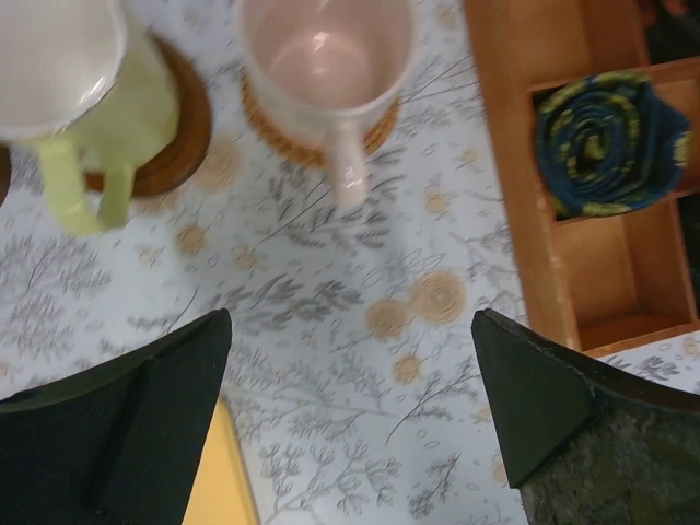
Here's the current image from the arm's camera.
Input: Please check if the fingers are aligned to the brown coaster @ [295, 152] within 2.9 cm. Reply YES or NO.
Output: NO
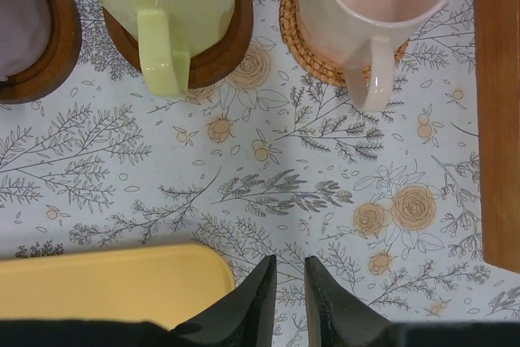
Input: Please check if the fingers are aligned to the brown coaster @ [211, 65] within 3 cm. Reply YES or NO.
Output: NO
